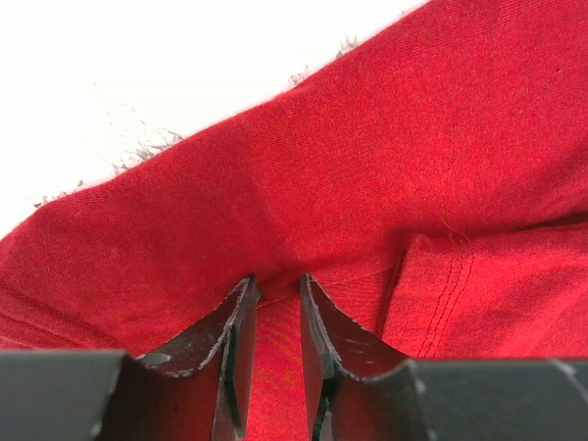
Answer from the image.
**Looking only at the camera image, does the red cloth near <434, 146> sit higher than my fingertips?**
Yes.

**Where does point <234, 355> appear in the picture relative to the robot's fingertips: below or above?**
Below.

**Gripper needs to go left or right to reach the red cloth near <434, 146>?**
Right.

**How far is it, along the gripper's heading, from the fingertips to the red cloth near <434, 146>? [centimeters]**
2.8 centimetres.

